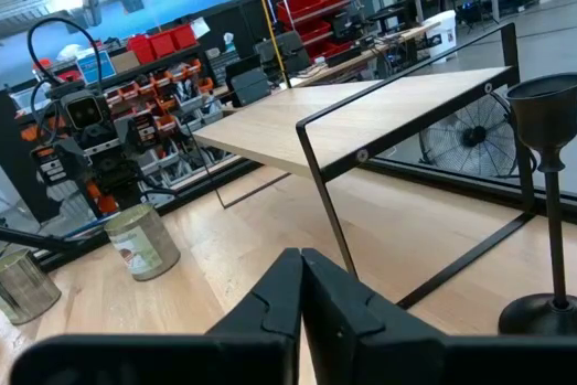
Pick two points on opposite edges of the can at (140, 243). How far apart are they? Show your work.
Physical size ≈ 6.9 cm
Edge pixels: (122, 255), (165, 228)
Size in the image = √((165 - 122)² + (255 - 228)²) = 51 px
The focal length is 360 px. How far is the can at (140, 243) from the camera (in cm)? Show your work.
Depth = focal length × physical size / size in the image = 360 × 6.9 / 51 = 48.7 cm
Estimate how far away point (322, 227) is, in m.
0.471
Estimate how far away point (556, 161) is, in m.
0.178
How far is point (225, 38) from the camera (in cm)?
497.4
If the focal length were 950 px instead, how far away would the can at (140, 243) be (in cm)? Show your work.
Depth = focal length × physical size / size in the image = 950 × 6.9 / 51 = 128.5 cm
